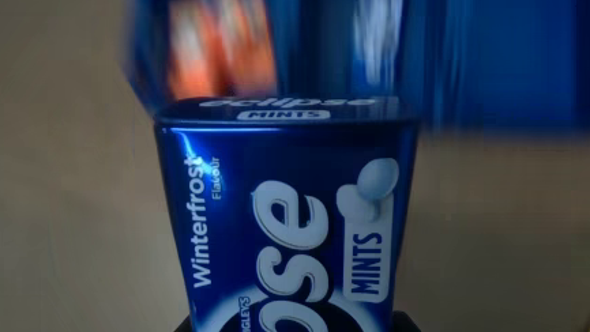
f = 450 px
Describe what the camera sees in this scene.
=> A shiny blue tin of Eclipse mints in Winterfrost flavour is close to the camera, with its printed front and top in view. Behind it are blurry blue shapes, one with an orange patch, against a plain brownish surface.
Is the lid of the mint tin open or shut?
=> Shut
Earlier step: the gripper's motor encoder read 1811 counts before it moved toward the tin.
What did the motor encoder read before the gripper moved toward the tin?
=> The motor encoder read 1811 counts.
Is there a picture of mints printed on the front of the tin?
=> Yes, there is.
Is the blue mint tin at (288, 285) at a shallower depth than the point at (528, 52)? Return JSON.
=> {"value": true}
Depth reading at the point at (81, 237), in cm? Return JSON.
=> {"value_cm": 34.9}
